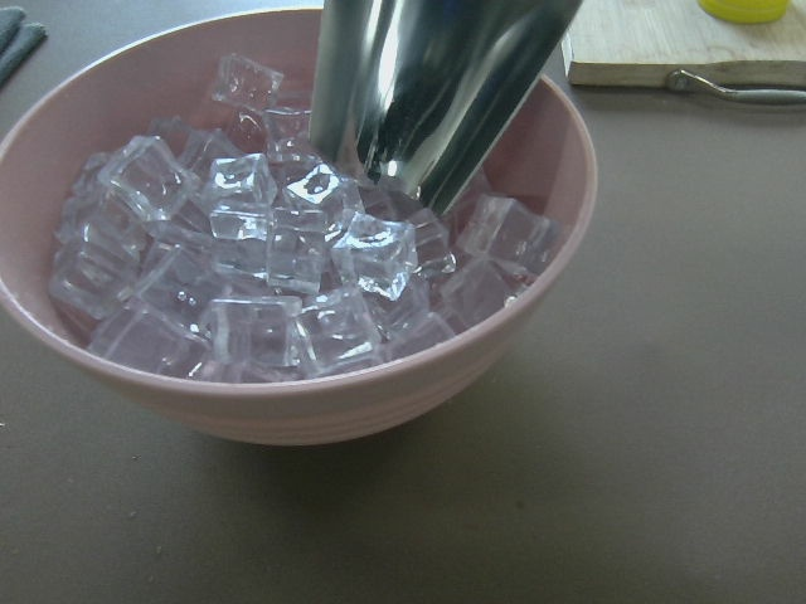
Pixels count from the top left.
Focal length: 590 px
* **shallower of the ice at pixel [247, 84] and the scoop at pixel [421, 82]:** The scoop.
